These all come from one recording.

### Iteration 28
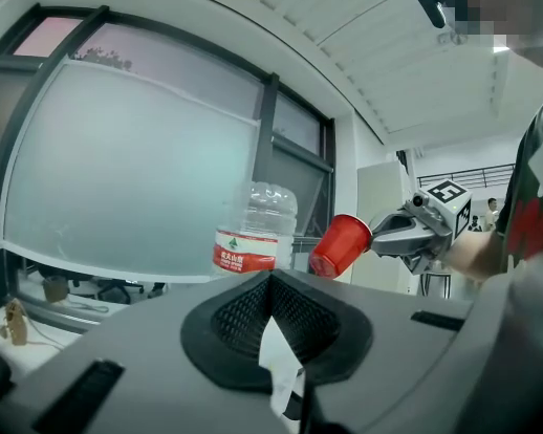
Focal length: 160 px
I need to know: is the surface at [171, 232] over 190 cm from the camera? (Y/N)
N.
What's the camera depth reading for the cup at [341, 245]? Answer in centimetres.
19.6
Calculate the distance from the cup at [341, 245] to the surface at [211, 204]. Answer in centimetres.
94.8

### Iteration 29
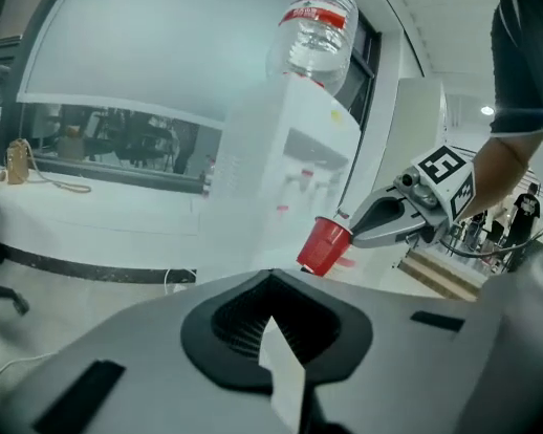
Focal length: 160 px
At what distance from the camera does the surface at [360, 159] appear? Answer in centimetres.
136.7
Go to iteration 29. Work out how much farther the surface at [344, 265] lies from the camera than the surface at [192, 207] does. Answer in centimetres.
23.4
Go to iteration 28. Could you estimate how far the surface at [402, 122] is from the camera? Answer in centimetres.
178.9

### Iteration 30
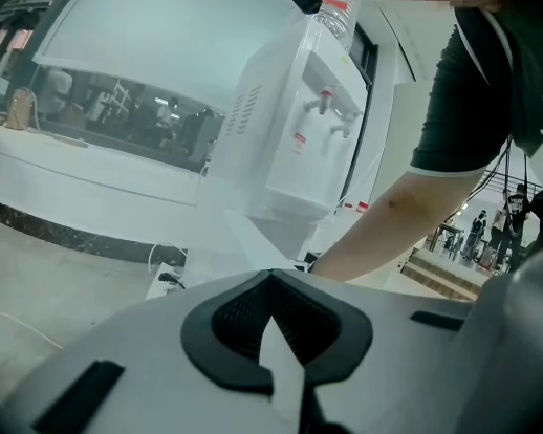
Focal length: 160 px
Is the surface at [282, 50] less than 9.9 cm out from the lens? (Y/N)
N.
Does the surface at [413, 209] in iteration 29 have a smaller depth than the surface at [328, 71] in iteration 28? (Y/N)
Y.
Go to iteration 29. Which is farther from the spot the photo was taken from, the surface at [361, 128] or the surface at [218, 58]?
surface at [361, 128]
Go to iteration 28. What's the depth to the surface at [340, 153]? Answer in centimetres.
165.7
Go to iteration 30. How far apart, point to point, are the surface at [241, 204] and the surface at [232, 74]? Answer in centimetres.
94.8
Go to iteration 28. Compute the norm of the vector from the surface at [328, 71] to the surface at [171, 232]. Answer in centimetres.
199.3
